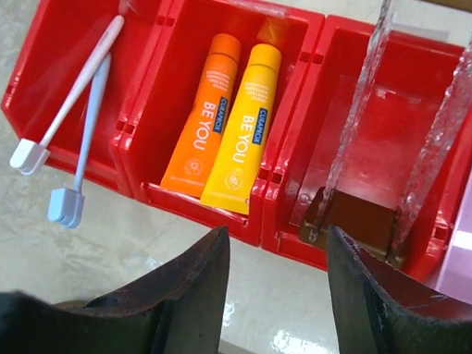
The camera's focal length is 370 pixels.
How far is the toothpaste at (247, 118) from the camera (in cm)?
32.3
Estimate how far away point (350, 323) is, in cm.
9.8
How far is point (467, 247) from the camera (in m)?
0.296
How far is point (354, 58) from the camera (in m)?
0.284
